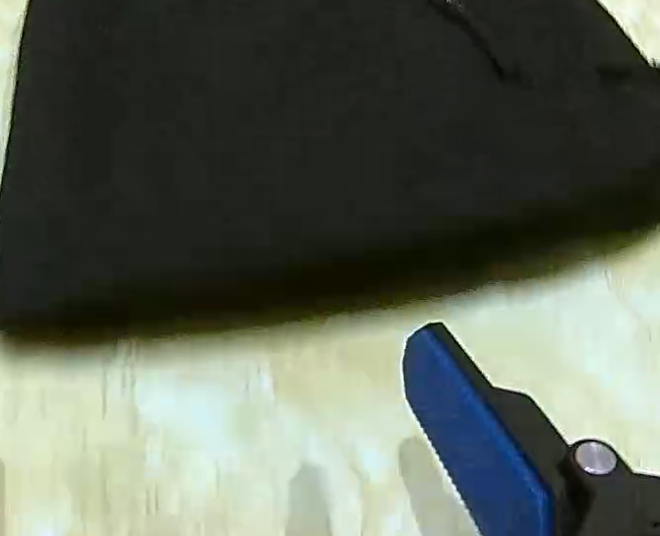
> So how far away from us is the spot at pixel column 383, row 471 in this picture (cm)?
It's roughly 15.2 centimetres from the lens.
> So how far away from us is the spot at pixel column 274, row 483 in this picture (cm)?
It's roughly 14.5 centimetres from the lens.
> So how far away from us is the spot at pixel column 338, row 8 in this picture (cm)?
It's roughly 25.8 centimetres from the lens.
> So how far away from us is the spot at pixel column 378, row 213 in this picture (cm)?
It's roughly 16.7 centimetres from the lens.
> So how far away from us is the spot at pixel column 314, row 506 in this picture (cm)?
It's roughly 14.3 centimetres from the lens.
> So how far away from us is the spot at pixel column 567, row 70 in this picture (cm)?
It's roughly 25.3 centimetres from the lens.
